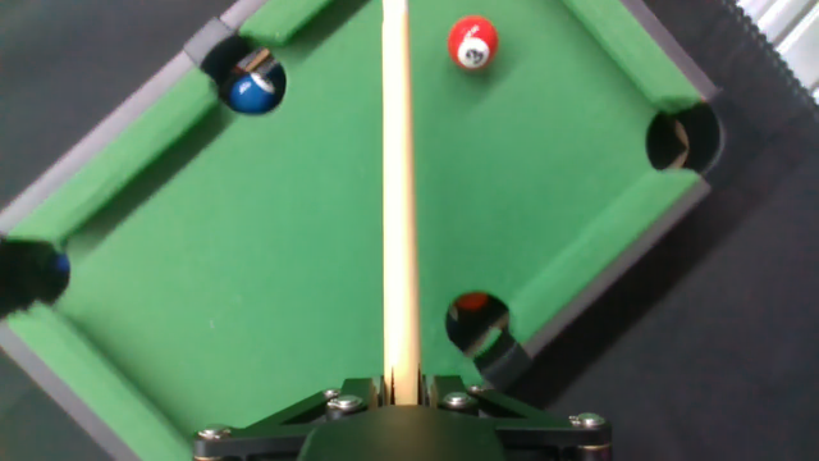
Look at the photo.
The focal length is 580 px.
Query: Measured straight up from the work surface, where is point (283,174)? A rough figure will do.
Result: 0 mm
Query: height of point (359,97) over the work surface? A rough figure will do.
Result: 0 mm
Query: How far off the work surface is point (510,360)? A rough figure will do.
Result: 23 mm
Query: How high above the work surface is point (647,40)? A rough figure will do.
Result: 16 mm
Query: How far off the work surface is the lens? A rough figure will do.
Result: 313 mm
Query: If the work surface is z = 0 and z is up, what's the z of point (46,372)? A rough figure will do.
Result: 18 mm
